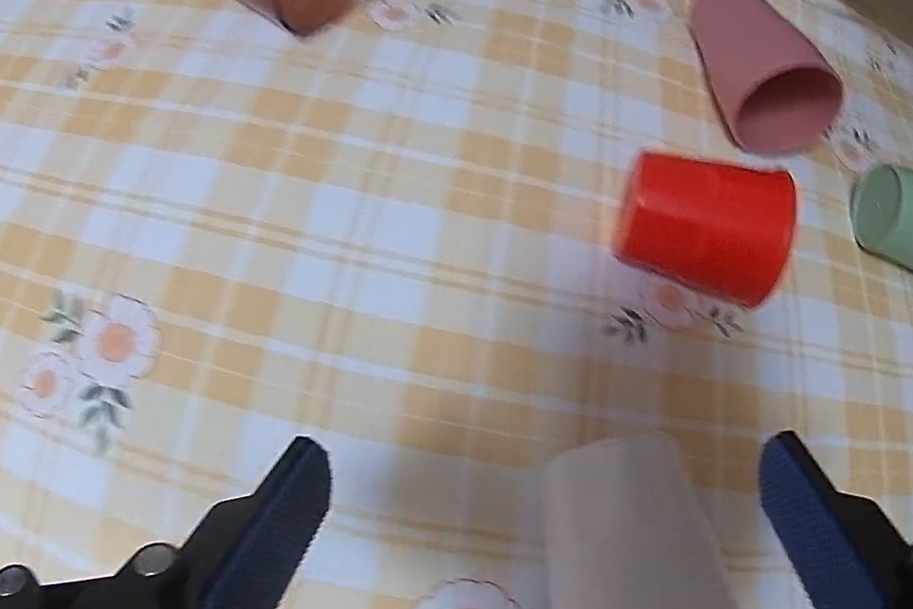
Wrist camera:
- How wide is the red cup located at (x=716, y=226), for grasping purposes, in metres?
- 0.072 metres.
